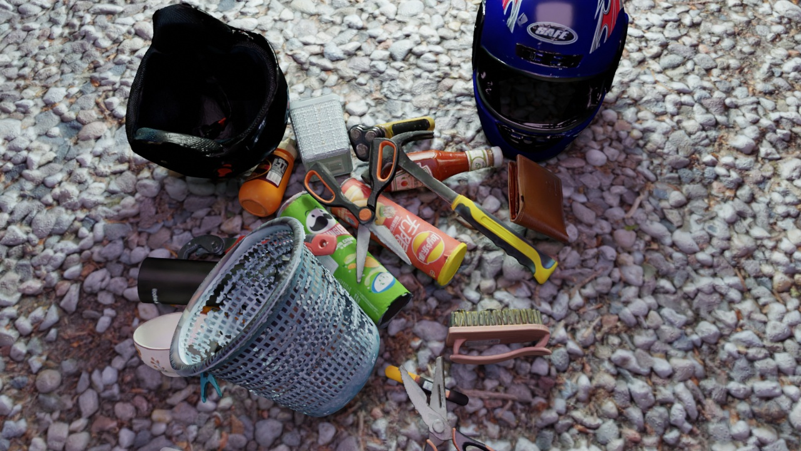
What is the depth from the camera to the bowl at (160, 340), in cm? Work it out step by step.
Edges: (170, 313), (170, 377)
Physical size parallel to the image plane ≈ 8.9 cm
Size in the image = 377 − 313 = 64 px
Focal length ≈ 570 px
Depth = focal length × physical size ÷ size in the image = 570 × 8.9 ÷ 64 = 79.3 cm
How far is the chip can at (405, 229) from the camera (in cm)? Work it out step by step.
Edges: (341, 186), (463, 260)
Physical size parallel to the image plane ≈ 22.0 cm
Size in the image = √((463 − 341)² + (260 − 186)²) = 143 px
Depth = focal length × physical size ÷ size in the image = 570 × 22.0 ÷ 143 = 87.7 cm
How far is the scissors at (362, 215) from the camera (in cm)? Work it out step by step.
Edges: (317, 161), (361, 280)
Physical size parallel to the image plane ≈ 18.7 cm
Size in the image = √((361 − 317)² + (280 − 161)²) = 127 px
Depth = focal length × physical size ÷ size in the image = 570 × 18.7 ÷ 127 = 83.9 cm
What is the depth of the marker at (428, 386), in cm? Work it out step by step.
Edges: (385, 368), (467, 404)
Physical size parallel to the image plane ≈ 12.6 cm
Size in the image = √((467 − 385)² + (404 − 368)²) = 90 px
Depth = focal length × physical size ÷ size in the image = 570 × 12.6 ÷ 90 = 79.8 cm
